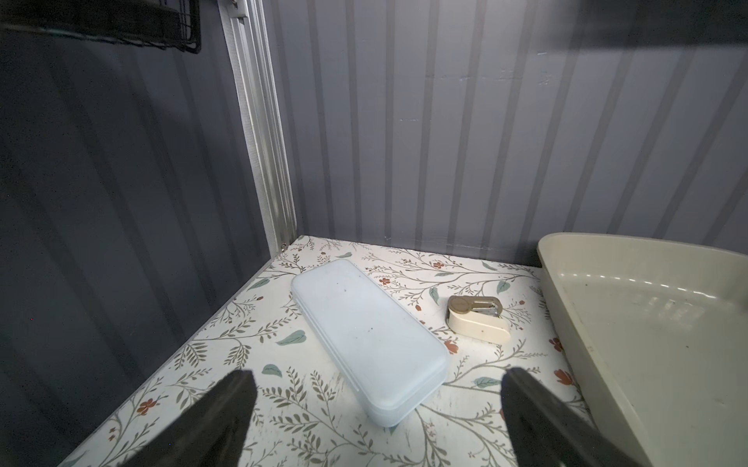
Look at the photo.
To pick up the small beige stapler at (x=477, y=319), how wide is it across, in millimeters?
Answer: approximately 63 millimeters
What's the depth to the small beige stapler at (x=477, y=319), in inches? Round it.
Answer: approximately 11 inches
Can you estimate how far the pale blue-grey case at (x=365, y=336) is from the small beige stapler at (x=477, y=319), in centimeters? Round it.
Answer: approximately 12 centimeters
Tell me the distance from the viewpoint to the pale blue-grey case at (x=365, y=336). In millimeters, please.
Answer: approximately 260 millimeters
